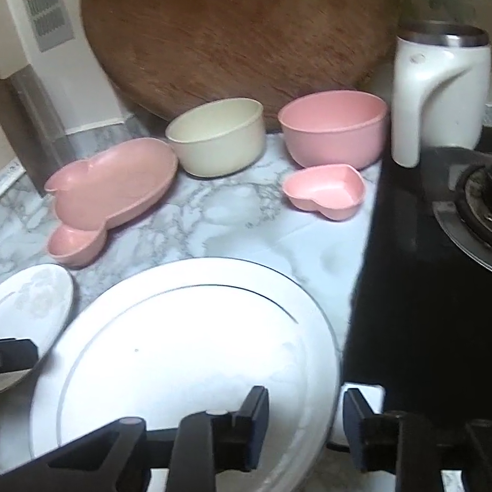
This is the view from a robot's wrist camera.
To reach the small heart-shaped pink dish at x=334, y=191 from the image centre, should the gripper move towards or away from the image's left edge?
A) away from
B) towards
A) away from
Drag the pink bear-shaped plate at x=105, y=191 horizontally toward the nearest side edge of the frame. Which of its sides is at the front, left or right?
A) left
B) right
A) left
